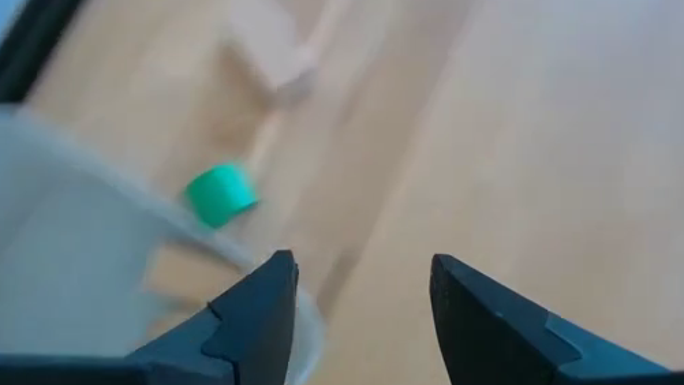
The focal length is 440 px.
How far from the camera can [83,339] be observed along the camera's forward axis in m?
0.259

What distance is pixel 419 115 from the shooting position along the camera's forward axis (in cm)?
30.3

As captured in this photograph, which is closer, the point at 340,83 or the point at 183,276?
the point at 183,276

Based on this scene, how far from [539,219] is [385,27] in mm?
168

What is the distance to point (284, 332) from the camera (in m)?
0.087

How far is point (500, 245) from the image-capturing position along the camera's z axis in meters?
0.293

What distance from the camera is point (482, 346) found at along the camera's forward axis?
0.078m

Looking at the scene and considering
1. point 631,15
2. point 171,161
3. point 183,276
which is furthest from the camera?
point 631,15

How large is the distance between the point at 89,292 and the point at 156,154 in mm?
95

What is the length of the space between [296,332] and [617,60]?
29.5 cm

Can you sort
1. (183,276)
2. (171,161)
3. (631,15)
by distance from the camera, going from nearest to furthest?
1. (183,276)
2. (171,161)
3. (631,15)

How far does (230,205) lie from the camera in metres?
0.267

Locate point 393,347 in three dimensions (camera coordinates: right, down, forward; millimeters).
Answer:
(32, 97, 277)

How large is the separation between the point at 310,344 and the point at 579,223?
20.7 centimetres

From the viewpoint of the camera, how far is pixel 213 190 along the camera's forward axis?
26.7cm

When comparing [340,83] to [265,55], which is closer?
[265,55]

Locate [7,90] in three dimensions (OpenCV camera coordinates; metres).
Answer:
(-0.213, -0.065, 0.271)

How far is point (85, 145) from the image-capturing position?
0.282m

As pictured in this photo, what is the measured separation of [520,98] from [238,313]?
0.290m

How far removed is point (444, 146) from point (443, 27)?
8.7cm

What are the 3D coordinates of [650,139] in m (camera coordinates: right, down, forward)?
(0.214, -0.037, 0.313)

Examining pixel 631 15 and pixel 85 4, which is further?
pixel 631 15

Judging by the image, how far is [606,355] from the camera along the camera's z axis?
0.061 meters
